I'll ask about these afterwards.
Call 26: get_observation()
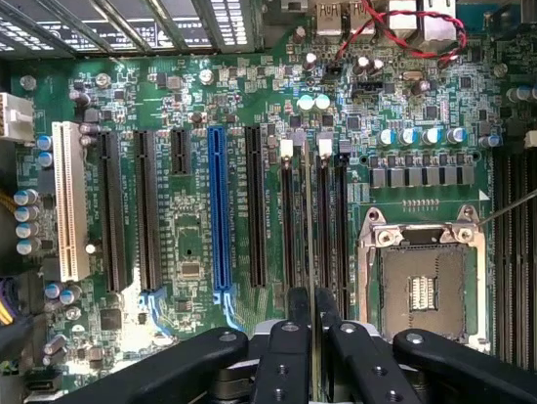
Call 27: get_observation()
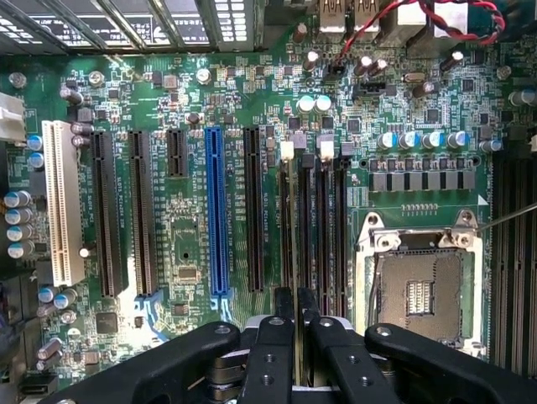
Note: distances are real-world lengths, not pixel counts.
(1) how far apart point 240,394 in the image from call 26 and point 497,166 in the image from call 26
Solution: 19.8 centimetres
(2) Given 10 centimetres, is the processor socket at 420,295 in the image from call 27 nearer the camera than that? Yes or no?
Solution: no
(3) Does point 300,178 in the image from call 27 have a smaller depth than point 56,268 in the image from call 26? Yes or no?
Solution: yes
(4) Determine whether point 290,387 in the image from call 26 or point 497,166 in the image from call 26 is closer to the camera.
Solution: point 290,387 in the image from call 26
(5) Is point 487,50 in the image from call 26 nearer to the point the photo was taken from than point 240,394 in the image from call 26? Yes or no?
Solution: no
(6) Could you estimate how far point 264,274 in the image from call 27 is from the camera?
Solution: 18.7 centimetres
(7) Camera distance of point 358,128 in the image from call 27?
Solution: 18.7 centimetres
